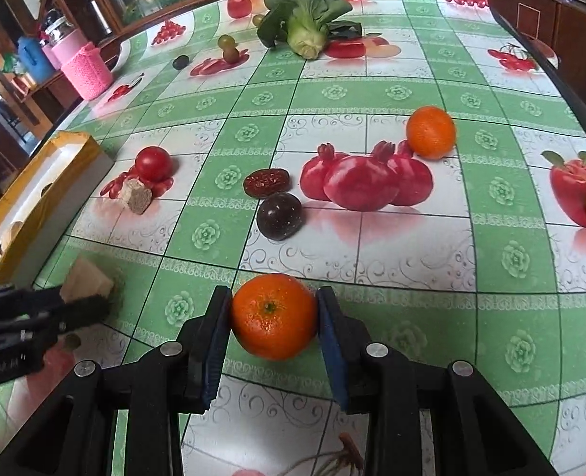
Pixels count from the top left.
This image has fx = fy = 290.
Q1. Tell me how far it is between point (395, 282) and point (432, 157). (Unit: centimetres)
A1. 8.7

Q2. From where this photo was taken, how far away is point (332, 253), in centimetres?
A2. 16.1

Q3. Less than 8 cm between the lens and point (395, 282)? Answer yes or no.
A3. No

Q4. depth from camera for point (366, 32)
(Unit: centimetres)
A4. 29.8

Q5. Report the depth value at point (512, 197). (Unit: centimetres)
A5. 14.9

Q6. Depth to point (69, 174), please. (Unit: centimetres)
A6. 21.5

